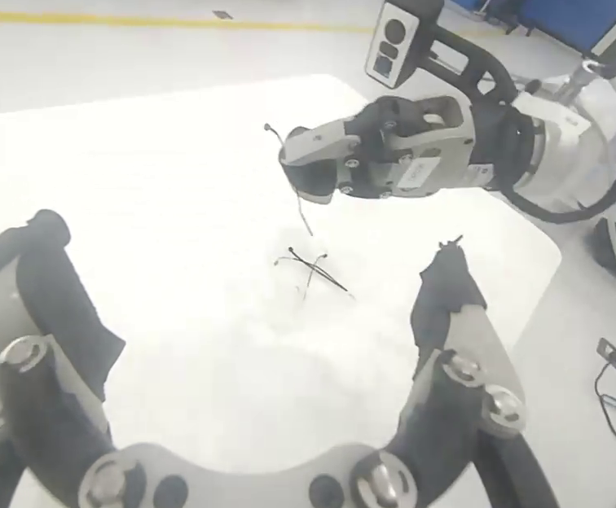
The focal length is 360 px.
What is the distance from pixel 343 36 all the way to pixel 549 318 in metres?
2.715

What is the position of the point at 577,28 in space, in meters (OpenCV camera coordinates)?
(3.249, -2.803, 4.866)

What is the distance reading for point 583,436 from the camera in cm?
135.1

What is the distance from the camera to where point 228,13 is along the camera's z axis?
254.3 centimetres

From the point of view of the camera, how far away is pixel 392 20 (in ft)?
0.896

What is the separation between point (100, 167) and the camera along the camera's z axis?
404mm

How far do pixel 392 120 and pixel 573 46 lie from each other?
6.270m

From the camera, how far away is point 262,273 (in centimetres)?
40.9

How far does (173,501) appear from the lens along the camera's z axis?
60 millimetres

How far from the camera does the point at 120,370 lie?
0.286 metres

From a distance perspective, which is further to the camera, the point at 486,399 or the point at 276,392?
the point at 276,392

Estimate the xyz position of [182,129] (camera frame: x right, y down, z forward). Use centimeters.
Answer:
(-19.0, -18.6, 51.0)

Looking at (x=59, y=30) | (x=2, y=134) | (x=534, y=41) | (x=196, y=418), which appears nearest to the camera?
(x=196, y=418)

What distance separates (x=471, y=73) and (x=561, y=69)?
5365 mm

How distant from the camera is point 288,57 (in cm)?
247.7

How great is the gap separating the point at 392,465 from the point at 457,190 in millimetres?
707
